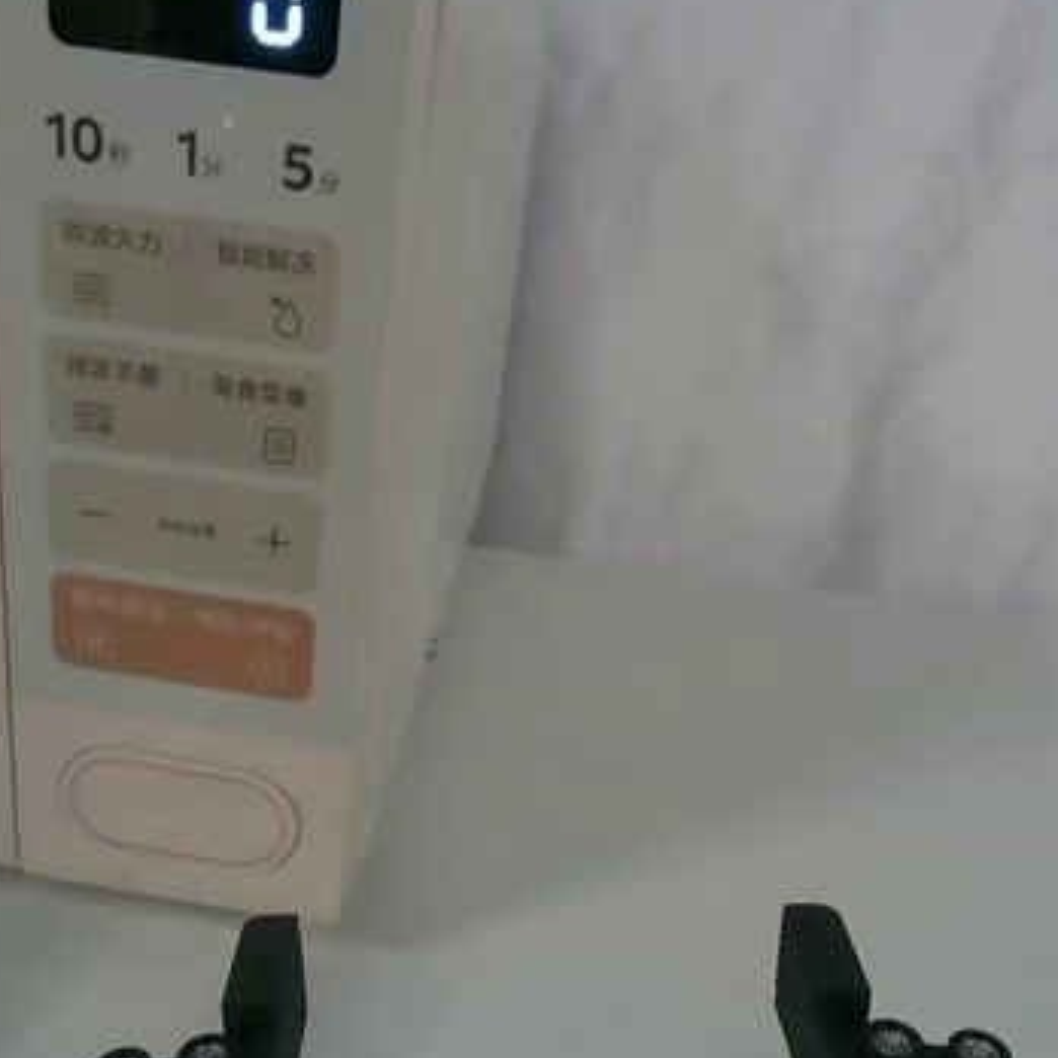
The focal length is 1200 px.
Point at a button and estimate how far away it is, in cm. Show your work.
Pixel: (144, 801)
Edges: (68, 792), (299, 828)
Apparent size = √((299 − 68)² + (828 − 792)²) = 234 px
Actual size ≈ 5.5 cm
Depth = focal length × actual size ÷ apparent size = 1200 × 5.5 ÷ 234 = 28.2 cm
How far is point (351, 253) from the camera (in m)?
0.22
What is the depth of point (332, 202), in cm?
22.0
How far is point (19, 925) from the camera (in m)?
0.29
